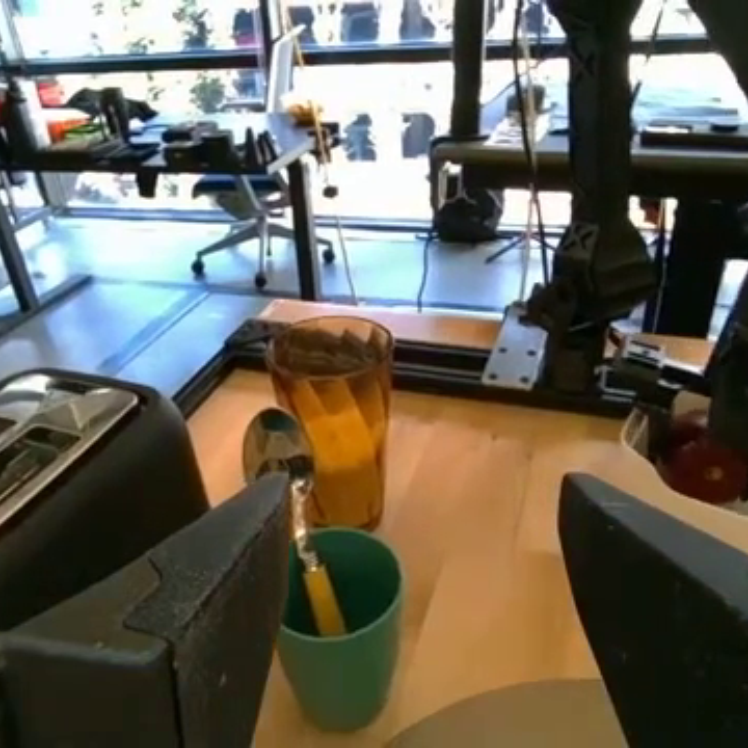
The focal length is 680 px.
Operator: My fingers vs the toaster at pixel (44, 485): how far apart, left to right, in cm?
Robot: Left 16.3 centimetres
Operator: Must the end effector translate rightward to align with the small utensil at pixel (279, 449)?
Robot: No
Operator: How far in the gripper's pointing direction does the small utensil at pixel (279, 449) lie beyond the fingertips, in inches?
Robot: 9.4 inches
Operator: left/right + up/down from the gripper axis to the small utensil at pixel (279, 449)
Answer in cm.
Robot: Left 5.6 centimetres, down 10.7 centimetres
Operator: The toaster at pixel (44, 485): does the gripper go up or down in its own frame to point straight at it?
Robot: Down
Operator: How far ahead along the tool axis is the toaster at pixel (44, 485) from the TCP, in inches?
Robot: 7.4 inches
